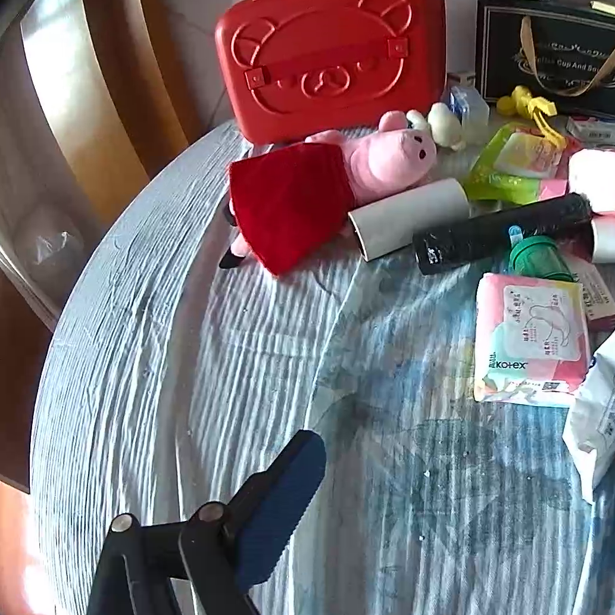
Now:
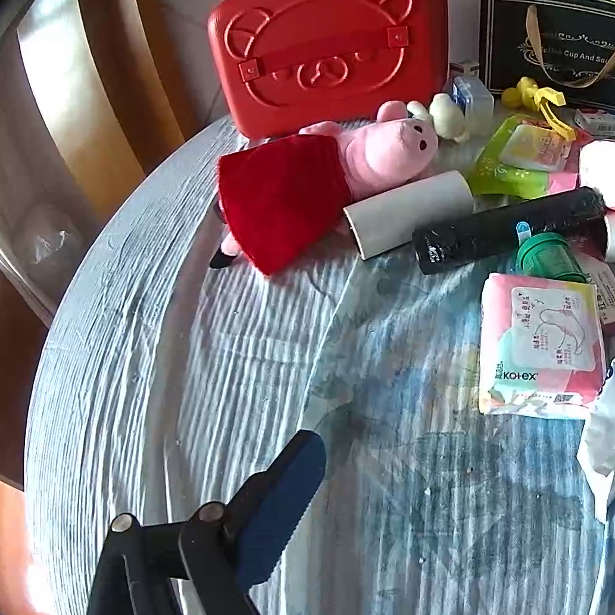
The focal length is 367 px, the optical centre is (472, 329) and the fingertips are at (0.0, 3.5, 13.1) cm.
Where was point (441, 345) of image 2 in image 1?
[439, 339]
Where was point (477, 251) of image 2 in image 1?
[472, 253]
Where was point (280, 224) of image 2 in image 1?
[287, 228]
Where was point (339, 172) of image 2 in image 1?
[344, 179]
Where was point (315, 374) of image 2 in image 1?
[323, 366]
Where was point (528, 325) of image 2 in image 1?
[519, 320]
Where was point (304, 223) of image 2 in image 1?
[310, 227]
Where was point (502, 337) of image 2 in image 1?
[494, 330]
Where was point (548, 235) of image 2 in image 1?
[538, 238]
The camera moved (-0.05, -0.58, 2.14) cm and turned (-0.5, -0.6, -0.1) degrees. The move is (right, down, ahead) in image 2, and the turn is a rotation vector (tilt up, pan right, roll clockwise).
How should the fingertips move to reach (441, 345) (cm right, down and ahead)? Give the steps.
Same point in image 1: (439, 339)
Lens distortion: small
With the camera's turn undone = (439, 339) rotated by (0.5, 0.6, 0.1) degrees = (443, 336)
Shift in y = 336 - 345 = -9 px, too small to triangulate
Depth ≈ 25.5 cm
Right of the camera = (x - centre x) · depth / focal length = (441 - 472) · 25.5 / 367 = -2.2 cm
Down from the camera = (y - centre y) · depth / focal length = (345 - 329) · 25.5 / 367 = 1.1 cm
Offset = (right, down, depth) - fingertips = (-2.2, 1.1, 25.5) - (0.0, 3.5, 13.1) = (-2.2, -2.4, 12.4) cm
If I closed now, would that point be between the fingertips? no
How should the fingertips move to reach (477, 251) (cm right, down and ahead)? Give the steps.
Same point in image 1: (472, 253)
Lens distortion: small
With the camera's turn undone = (472, 253) rotated by (0.5, 0.6, 0.1) degrees = (476, 250)
Shift in x = 476 - 477 = -1 px, too small to triangulate
Depth ≈ 27.1 cm
Right of the camera = (x - centre x) · depth / focal length = (477 - 472) · 27.1 / 367 = 0.4 cm
Down from the camera = (y - centre y) · depth / focal length = (251 - 329) · 27.1 / 367 = -5.8 cm
Offset = (right, down, depth) - fingertips = (0.4, -5.8, 27.1) - (0.0, 3.5, 13.1) = (0.4, -9.3, 14.0) cm
If I closed now, would that point be between the fingertips? no
